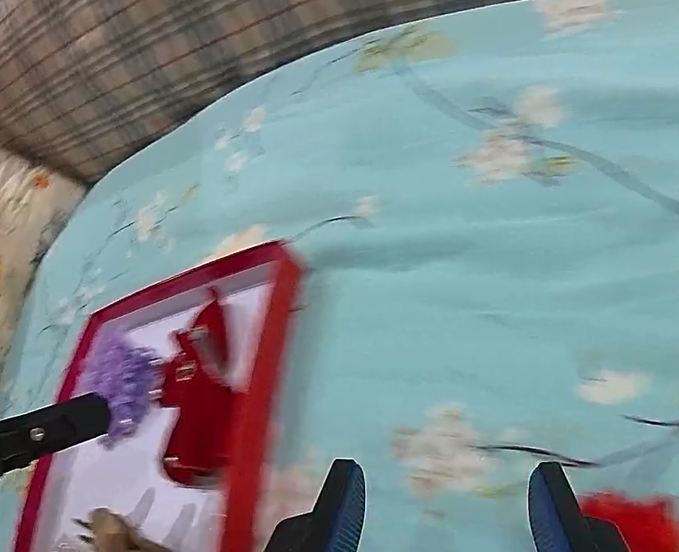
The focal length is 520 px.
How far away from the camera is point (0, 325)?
1.811 feet

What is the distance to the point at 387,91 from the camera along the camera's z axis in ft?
1.18

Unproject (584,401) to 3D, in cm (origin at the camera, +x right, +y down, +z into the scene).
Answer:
(10.0, 5.1, 19.2)

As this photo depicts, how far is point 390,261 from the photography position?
0.30 meters

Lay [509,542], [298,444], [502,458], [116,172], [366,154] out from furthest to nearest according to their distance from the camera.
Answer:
[116,172], [366,154], [298,444], [502,458], [509,542]

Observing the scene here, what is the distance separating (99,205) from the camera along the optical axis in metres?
0.56

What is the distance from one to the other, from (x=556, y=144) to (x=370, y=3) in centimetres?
22.3

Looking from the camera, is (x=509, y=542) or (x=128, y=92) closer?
(x=509, y=542)

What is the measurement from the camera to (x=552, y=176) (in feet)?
0.88

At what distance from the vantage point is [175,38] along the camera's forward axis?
0.46m

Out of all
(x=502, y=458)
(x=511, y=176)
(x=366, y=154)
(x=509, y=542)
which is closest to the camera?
(x=509, y=542)

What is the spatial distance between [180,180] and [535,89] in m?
0.32

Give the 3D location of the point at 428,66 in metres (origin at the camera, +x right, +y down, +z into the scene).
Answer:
(0.058, -0.152, 0.350)

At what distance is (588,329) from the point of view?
0.21m

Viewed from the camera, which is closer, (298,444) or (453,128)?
(298,444)

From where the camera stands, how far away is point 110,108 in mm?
541

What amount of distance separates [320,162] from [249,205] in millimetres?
65

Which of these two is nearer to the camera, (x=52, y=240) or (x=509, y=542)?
(x=509, y=542)

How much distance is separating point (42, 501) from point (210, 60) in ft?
1.35

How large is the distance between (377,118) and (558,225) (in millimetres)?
159

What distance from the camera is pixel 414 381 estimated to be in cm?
24.0

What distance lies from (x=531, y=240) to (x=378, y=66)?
7.82 inches

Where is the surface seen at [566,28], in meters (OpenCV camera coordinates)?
(0.149, -0.180, 0.312)
